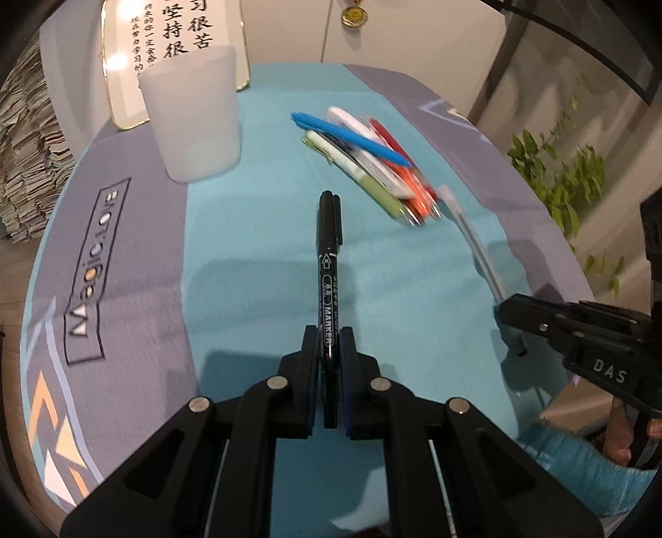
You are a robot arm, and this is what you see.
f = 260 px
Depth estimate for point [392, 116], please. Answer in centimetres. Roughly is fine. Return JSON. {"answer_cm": 27}
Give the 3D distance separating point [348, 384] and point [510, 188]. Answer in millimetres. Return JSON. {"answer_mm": 302}
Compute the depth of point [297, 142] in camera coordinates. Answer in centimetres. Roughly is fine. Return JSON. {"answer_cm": 21}
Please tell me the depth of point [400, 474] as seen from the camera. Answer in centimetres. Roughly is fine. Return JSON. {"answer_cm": 4}
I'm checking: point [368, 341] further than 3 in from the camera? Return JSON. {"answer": true}
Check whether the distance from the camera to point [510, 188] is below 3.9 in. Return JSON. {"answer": false}
